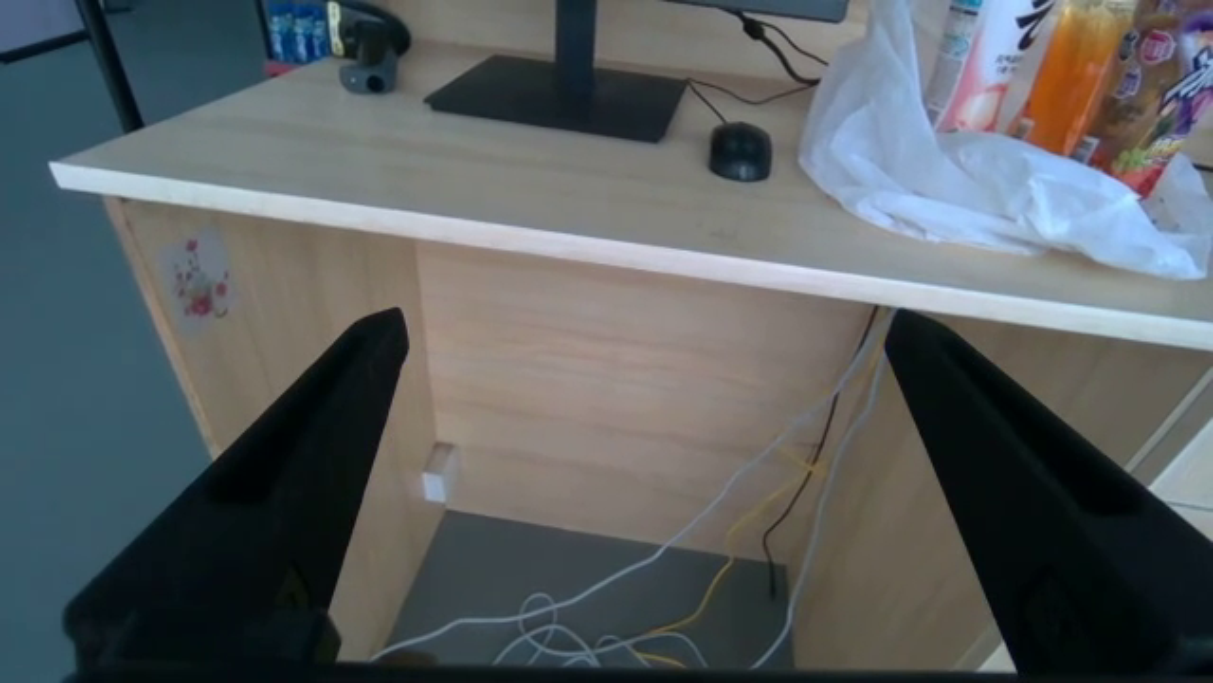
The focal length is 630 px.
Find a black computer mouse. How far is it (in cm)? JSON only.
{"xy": [740, 162], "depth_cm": 50.9}
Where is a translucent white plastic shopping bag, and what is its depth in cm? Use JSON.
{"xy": [971, 188], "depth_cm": 42.1}
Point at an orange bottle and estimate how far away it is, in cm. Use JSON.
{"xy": [1054, 126], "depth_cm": 51.4}
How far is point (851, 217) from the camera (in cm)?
47.1
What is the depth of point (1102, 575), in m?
0.074
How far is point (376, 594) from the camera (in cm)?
108.0
